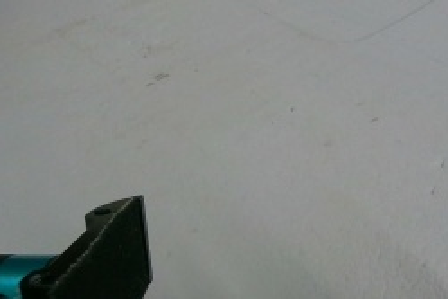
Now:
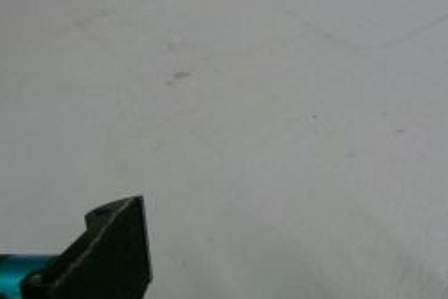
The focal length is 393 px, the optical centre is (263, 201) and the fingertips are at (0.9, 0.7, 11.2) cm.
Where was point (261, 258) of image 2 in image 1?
[245, 246]
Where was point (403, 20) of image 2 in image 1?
[376, 15]
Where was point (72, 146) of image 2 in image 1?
[57, 149]
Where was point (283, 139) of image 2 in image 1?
[262, 132]
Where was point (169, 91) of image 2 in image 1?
[150, 92]
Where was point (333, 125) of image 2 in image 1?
[310, 117]
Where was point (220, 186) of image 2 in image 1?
[202, 180]
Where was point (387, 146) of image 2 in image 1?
[363, 134]
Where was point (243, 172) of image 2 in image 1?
[224, 165]
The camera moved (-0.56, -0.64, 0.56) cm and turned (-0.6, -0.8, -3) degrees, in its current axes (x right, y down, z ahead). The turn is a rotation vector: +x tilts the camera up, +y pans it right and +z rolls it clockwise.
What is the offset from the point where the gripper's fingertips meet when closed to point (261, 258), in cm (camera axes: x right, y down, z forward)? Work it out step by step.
Same point in image 1: (245, 246)
Lens distortion: small
With the camera's turn undone = (245, 246) rotated by (0.6, 0.8, 3) degrees = (248, 241)
Disparity in y = 241 - 258 = -17 px
Pixels from centre = 241 - 201 = 40 px
Depth = (focal length × move down - pixels from centre × move ahead) / disparity = (393 × (-0.64) - 40 × 0.56) / (-17) = (-251.52 - 22.4) / (-17) = -273.92 / (-17) = 16.1 cm
Right of the camera = (x - centre x) × depth / focal length = (261 - 263) × 16.1 / 393 = -0.1 cm
Down from the camera = (y - centre y) × depth / focal length = (258 - 201) × 16.1 / 393 = 2.3 cm
From the fingertips = (right, down, depth) - fingertips = (-0.1, 2.3, 16.1) - (0.9, 0.7, 11.2) = (-1.0, 1.6, 4.9) cm
Is that point where the fingertips would close? no
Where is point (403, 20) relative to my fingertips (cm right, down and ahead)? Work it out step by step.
Same point in image 1: (376, 15)
Lens distortion: small
With the camera's turn undone = (376, 15) rotated by (0.6, 0.8, 3) degrees = (392, 16)
Disparity in x = 392 - 403 = -11 px
Pixels from centre = 392 - 263 = 129 px
Depth = (focal length × move right - pixels from centre × move ahead) / disparity = (393 × (-0.56) - 129 × 0.56) / (-11) = (-220.08 - 72.24) / (-11) = -292.32 / (-11) = 26.6 cm
Right of the camera = (x - centre x) × depth / focal length = (403 - 263) × 26.6 / 393 = 9.5 cm
Down from the camera = (y - centre y) × depth / focal length = (20 - 201) × 26.6 / 393 = -12.3 cm
From the fingertips = (right, down, depth) - fingertips = (9.5, -12.3, 26.6) - (0.9, 0.7, 11.2) = (8.6, -13.0, 15.4) cm
Is that point where the fingertips would close? no
